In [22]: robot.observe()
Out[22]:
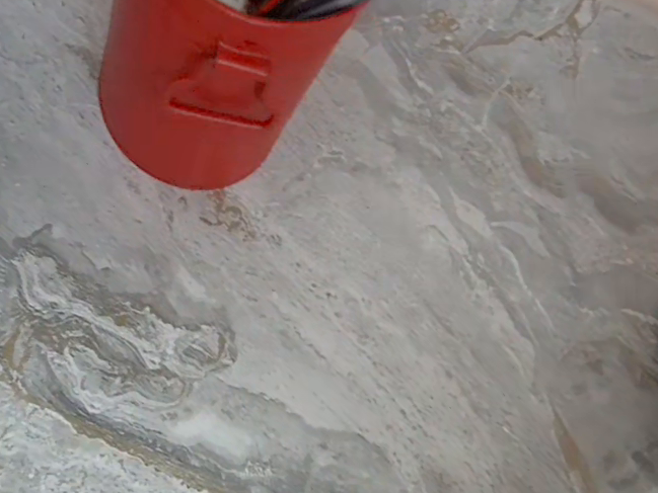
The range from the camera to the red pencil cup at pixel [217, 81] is 0.245 m.
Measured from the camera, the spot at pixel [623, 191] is 0.431 m away.
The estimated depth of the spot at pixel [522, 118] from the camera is 0.419 m.
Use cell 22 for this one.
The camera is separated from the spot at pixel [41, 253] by 0.280 m.
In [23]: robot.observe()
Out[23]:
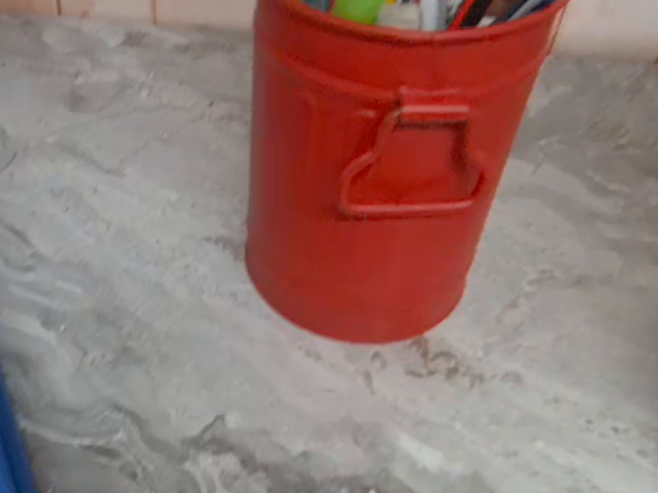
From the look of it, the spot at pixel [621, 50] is 0.462 m from the camera.
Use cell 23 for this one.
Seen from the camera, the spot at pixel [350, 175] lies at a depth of 0.206 m.
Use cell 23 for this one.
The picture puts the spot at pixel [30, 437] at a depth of 0.213 m.
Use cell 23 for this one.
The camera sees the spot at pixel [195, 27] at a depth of 0.425 m.
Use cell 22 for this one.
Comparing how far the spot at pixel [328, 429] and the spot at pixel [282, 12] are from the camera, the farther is the spot at pixel [328, 429].
